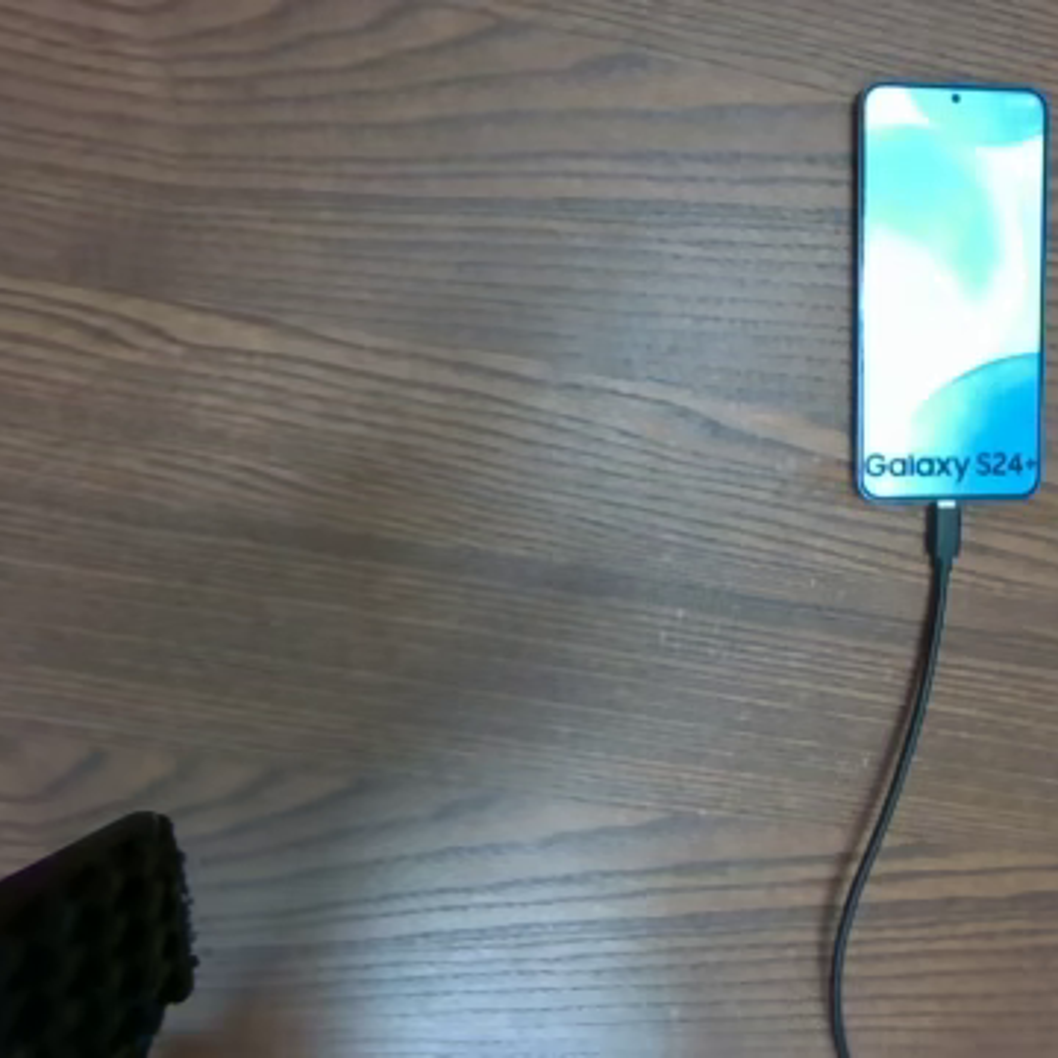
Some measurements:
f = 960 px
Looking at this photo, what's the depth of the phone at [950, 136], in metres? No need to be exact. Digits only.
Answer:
0.36
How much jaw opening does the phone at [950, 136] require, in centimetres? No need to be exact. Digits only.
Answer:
7
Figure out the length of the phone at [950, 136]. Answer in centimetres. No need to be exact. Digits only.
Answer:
16
